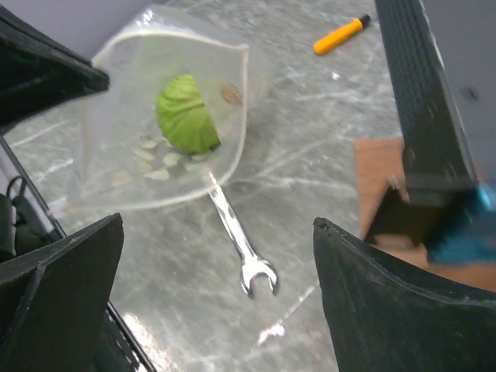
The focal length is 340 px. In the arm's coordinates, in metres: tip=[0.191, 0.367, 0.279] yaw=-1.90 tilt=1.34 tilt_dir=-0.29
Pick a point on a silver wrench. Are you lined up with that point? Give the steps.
Silver wrench: at (256, 267)
Where the gripper would land if it went straight down: (269, 303)
Error right in the picture ~ -0.013 m
Error up in the picture ~ 0.040 m
Picture right, in the arm's axes = (cos(yaw), sin(yaw)) = (cos(-1.90), sin(-1.90)) = (-0.323, -0.946)
Picture up, in the arm's axes = (-sin(yaw), cos(yaw)) = (0.946, -0.323)
Move = error right * picture right + error up * picture up = -0.013 * (-0.323, -0.946) + 0.040 * (0.946, -0.323) = (0.042, -0.001) m
Goal = tip + move = (0.191, 0.367) + (0.042, -0.001) = (0.233, 0.366) m
Distance to move = sqrt(0.042**2 + (-0.001)**2) = 0.042 m
Lined up (within 0.02 m)? 0.042 >= 0.02, so no
